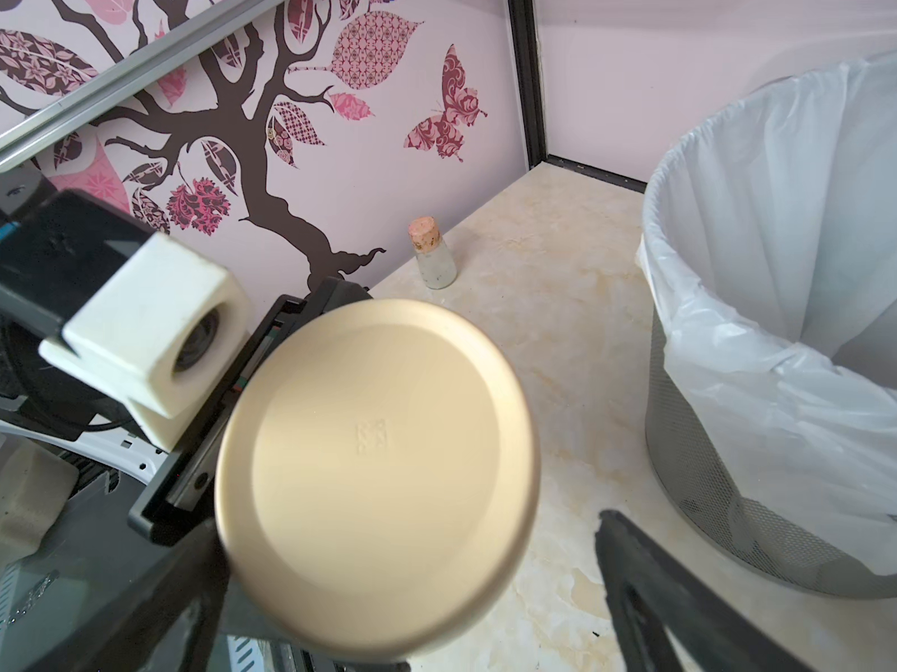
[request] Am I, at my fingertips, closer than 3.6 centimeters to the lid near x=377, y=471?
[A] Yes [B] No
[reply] [A]
